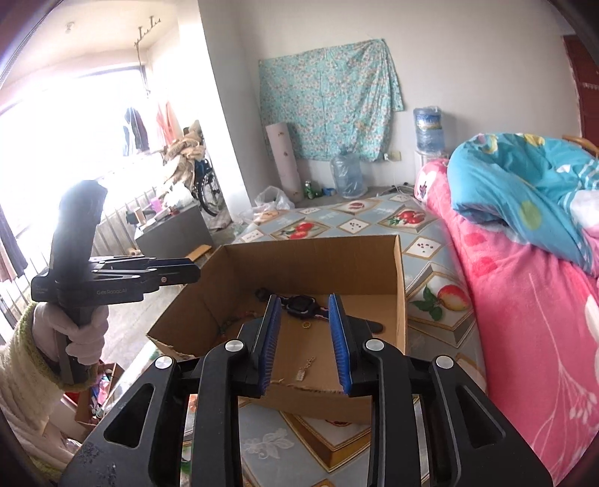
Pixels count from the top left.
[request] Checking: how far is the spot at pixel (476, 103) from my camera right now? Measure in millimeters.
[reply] The spot at pixel (476, 103) sits about 1287 mm away.
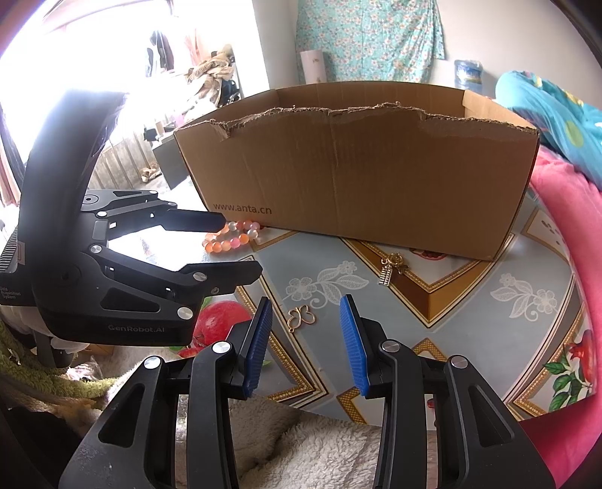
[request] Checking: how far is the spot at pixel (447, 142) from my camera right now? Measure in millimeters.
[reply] The spot at pixel (447, 142) sits about 106 mm away.
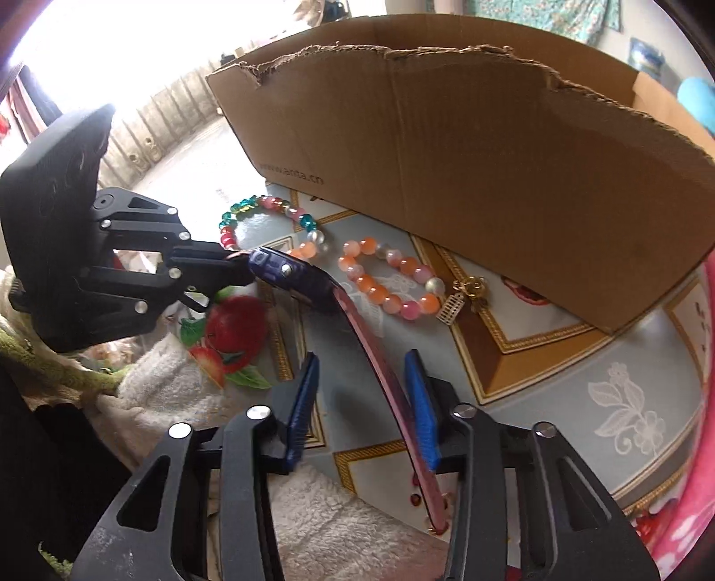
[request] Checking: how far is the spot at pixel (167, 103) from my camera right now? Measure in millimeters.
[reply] The spot at pixel (167, 103) sits about 1435 mm away.
